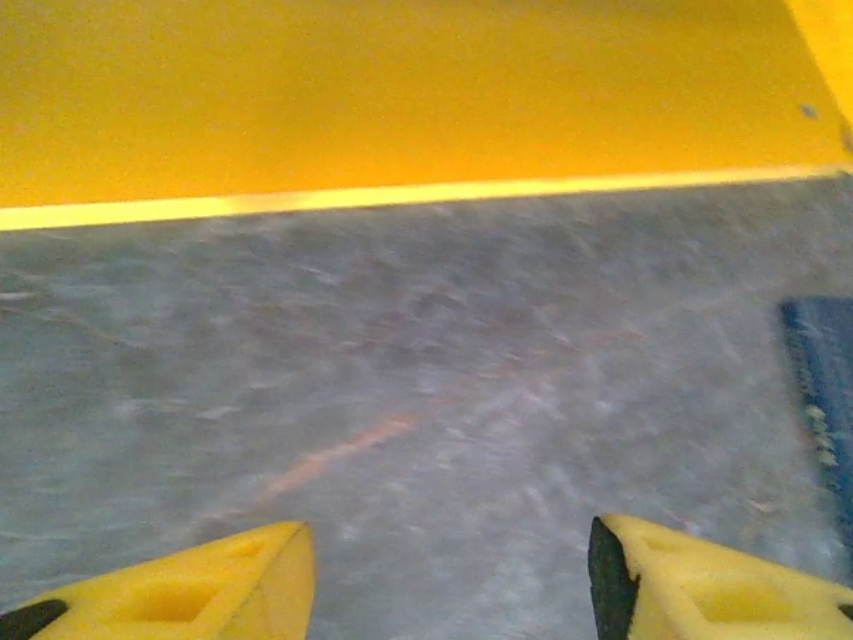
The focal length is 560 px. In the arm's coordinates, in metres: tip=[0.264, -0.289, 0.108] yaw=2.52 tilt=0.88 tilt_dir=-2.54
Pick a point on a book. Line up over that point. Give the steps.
Book: pixel (845, 342)
Spot straight below the gripper: (345, 548)
Gap right in the picture ≈ 0.236 m
Gap up in the picture ≈ 0.091 m
Picture right, in the arm's axes = (cos(yaw), sin(yaw)) = (cos(2.52), sin(2.52)) = (-0.813, 0.582)
Picture up, in the arm's axes = (-sin(yaw), cos(yaw)) = (-0.582, -0.813)
Move = gap right × picture right + gap up × picture up = 0.236 × (-0.813, 0.582) + 0.091 × (-0.582, -0.813) = (-0.245, 0.063) m
New position = tip + move = (0.264, -0.289) + (-0.245, 0.063) = (0.019, -0.226) m
Distance to move = √((-0.245)² + 0.063²) = 0.253 m
Lined up already (within 0.02 m)? 0.253 ≥ 0.02, so no
